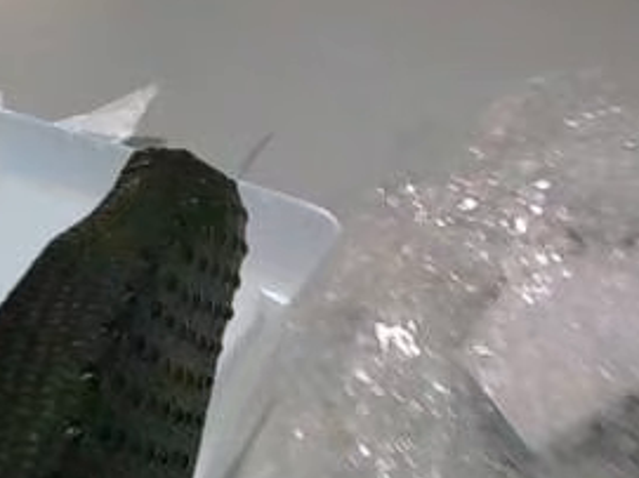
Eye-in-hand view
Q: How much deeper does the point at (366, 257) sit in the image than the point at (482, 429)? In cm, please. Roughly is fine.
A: 6
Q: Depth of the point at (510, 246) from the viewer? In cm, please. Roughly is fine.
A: 26
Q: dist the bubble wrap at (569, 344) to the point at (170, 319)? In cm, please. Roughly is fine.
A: 16
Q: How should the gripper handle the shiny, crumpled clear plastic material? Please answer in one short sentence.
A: Pinch a loose fold of the plastic gently and lift it slowly to avoid tearing it.
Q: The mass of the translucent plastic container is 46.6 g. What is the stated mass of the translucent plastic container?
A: 46.6 g
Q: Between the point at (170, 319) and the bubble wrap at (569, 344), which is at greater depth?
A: bubble wrap at (569, 344)
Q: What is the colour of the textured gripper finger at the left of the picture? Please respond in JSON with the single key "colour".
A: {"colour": "black"}
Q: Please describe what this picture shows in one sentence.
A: A dark, studded gripper finger is seen beside a translucent whitish plastic container and a heap of shiny, clear plastic wrapping on a grey surface.
